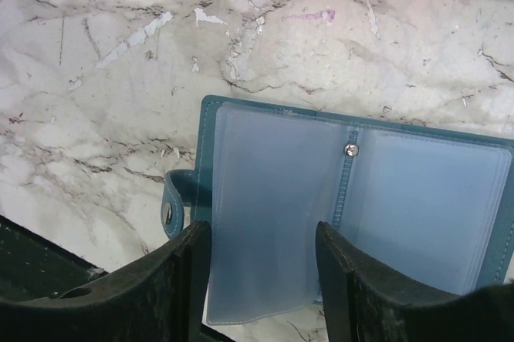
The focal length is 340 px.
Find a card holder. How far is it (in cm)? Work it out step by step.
Pixel: (423, 192)
Endpoints: (163, 202), (511, 253)
Size in pixels = sqrt((511 - 163)**2 + (253 - 202)**2) = 352 px
Actual size ~ 16.7 cm
Depth = focal length * actual size / size in pixels = 340 * 16.7 / 352 = 16.1 cm
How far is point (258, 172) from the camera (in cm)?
15.5
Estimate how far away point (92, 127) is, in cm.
21.2
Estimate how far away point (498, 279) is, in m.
0.159
